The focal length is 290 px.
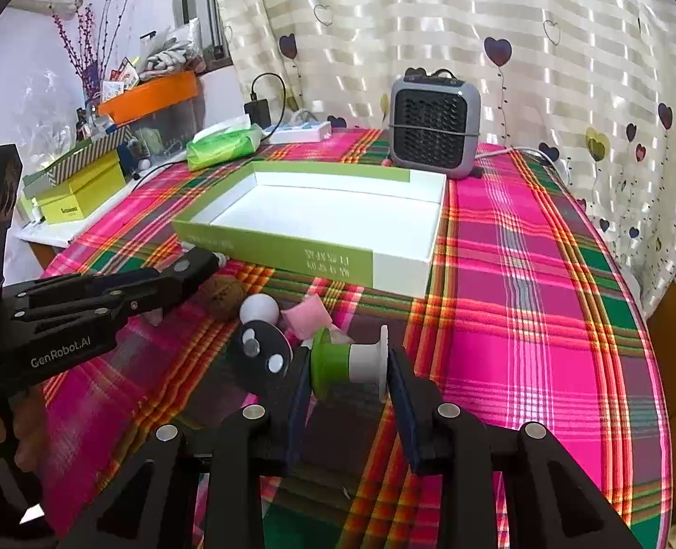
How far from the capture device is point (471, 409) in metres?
0.13

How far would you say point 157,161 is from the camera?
586 millimetres

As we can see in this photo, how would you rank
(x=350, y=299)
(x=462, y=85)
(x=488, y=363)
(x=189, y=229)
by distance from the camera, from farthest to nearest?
(x=462, y=85) → (x=189, y=229) → (x=350, y=299) → (x=488, y=363)

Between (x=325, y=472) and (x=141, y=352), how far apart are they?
15.8 centimetres

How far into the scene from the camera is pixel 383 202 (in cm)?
30.1

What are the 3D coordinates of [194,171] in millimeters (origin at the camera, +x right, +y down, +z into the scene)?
(-262, -188, 466)

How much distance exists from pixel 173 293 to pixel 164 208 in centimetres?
27.0

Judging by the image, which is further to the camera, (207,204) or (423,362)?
(207,204)

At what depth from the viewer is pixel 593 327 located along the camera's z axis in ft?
0.51

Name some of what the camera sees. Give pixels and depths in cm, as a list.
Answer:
- walnut (225, 295): 18.4 cm
- orange bin (149, 95): 46.4 cm
- grey round toy (261, 353): 15.4 cm
- white ball (260, 309): 17.7 cm

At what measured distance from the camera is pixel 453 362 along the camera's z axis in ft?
0.52

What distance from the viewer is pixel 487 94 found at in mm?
447

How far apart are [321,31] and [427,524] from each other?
2.259ft

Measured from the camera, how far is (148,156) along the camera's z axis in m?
0.57

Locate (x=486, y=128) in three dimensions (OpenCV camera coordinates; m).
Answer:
(0.307, -0.307, 0.499)

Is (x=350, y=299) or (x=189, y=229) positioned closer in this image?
(x=350, y=299)

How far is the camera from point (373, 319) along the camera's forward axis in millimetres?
189

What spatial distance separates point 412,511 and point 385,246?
7.75 inches
